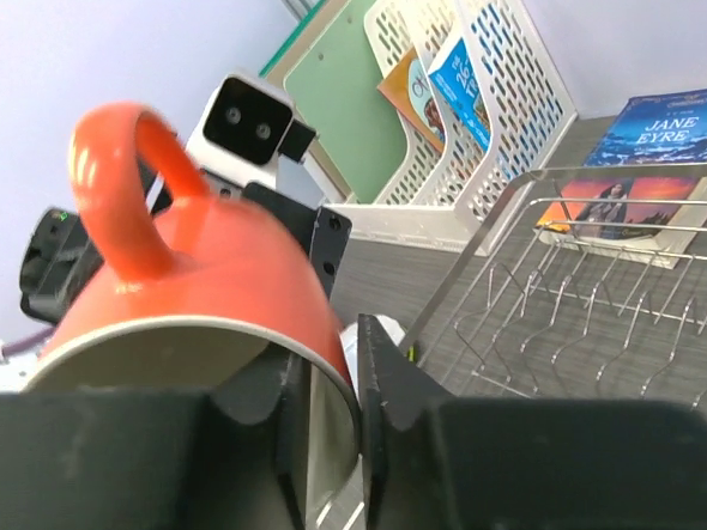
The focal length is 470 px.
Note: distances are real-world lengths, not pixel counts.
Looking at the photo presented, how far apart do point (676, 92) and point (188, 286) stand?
62.5cm

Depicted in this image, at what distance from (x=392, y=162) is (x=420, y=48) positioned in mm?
177

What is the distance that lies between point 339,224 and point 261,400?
18.7cm

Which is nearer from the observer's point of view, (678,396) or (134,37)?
(678,396)

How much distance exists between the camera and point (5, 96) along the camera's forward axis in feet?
1.972

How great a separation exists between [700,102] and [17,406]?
618 mm

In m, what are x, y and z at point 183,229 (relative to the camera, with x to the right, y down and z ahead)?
(-0.045, -0.009, 0.122)

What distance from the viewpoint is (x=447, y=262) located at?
63.5 cm

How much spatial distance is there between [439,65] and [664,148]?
0.251 m

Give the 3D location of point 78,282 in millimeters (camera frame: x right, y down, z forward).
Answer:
(-121, 8, 202)

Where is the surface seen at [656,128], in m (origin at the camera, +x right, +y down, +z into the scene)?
(0.324, -0.146, 0.504)

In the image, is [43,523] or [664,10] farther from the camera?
[664,10]

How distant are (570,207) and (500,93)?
0.164m

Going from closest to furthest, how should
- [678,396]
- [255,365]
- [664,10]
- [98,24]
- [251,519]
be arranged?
[251,519] → [255,365] → [678,396] → [664,10] → [98,24]

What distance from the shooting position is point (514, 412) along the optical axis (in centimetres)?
3.4

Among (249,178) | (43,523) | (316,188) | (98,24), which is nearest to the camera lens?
(43,523)

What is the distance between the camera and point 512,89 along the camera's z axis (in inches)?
22.72

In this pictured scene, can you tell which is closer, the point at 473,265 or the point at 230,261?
the point at 230,261

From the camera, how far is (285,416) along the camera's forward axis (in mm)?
71

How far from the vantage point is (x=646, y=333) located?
40.1cm

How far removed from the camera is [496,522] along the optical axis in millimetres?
29

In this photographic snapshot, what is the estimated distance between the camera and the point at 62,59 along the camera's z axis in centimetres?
62.8

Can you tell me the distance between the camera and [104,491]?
0.030 metres
